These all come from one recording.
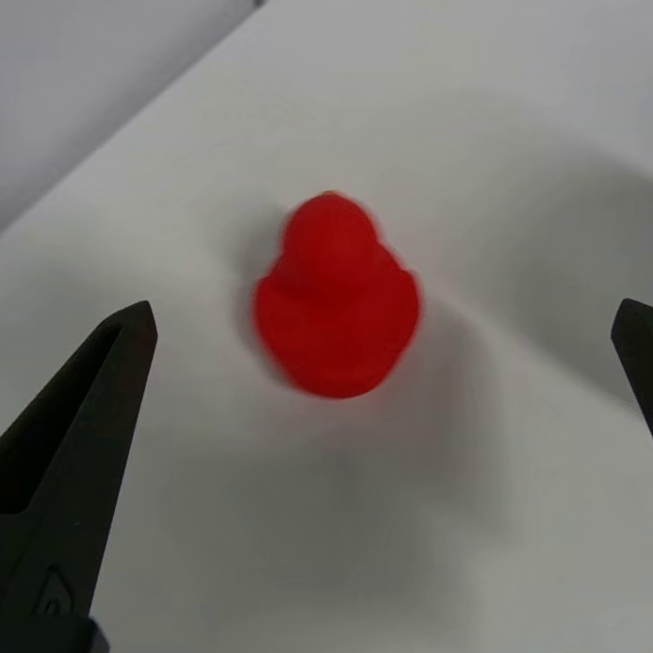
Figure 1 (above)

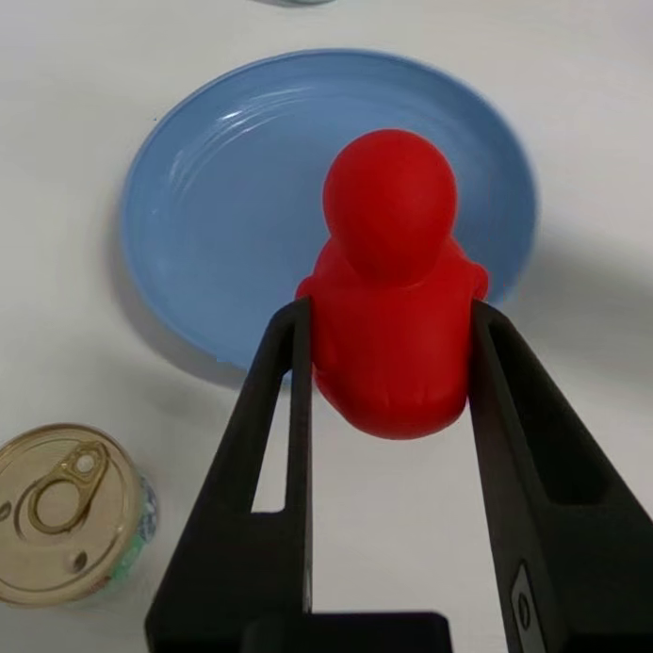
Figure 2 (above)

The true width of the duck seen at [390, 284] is 33 mm.
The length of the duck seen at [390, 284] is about 53 mm.
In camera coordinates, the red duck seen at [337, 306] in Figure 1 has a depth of 165 mm.
